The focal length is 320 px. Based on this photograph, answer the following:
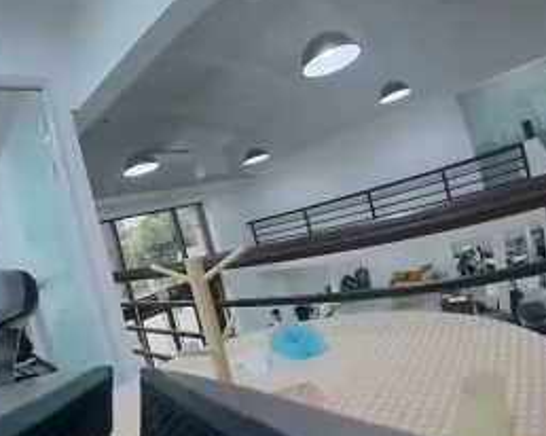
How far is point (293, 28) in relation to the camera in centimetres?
433.8

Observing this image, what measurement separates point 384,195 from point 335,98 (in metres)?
2.072

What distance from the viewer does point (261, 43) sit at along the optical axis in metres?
4.397

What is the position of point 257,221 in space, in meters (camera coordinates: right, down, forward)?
(-0.380, 0.078, 8.225)

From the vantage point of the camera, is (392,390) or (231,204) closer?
(392,390)

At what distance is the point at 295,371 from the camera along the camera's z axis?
28.81 inches

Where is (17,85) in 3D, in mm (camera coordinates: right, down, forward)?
(-1510, -873, 1464)

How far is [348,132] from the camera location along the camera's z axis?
6828 millimetres

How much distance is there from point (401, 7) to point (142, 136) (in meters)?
4.730

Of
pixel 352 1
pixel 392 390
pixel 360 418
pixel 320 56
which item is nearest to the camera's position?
pixel 360 418

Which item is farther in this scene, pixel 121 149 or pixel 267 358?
pixel 121 149

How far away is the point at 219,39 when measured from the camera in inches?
153.87

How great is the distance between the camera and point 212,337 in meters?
0.394

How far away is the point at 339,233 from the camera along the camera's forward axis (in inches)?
47.15

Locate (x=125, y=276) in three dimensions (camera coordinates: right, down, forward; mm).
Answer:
(-916, 388, 1888)

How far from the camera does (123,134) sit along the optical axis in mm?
4914

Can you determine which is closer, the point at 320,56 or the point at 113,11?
the point at 113,11

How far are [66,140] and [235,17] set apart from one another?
2885 millimetres

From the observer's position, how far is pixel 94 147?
14.726ft

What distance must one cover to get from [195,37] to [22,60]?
8.316 feet

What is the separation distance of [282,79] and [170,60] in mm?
2393

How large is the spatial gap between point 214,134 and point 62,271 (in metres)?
4.115

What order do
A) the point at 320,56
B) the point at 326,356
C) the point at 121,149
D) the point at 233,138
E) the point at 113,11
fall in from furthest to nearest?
the point at 233,138 > the point at 121,149 > the point at 320,56 > the point at 113,11 > the point at 326,356
